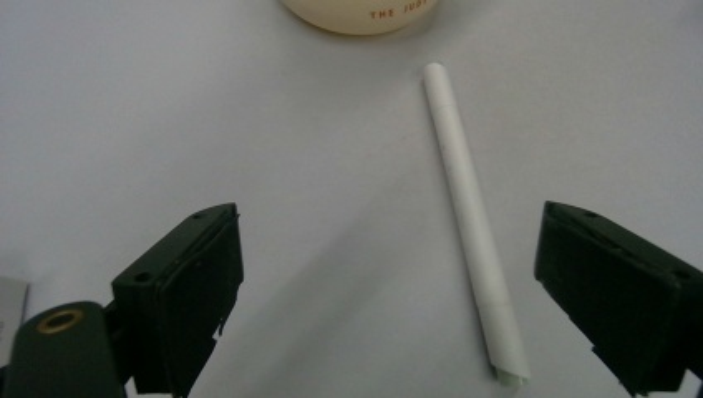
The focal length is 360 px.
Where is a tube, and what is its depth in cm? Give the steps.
Location: (470, 216)
Edge pixels: (458, 230), (488, 223)
Span in the image = sqrt((488 - 458)**2 + (230 - 223)**2) = 31 px
Real span ~ 1.3 cm
Depth = focal length * real span / span in the image = 360 * 1.3 / 31 = 15.1 cm
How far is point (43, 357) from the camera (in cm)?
5.2
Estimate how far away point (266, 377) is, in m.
0.136
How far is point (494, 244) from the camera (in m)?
0.158
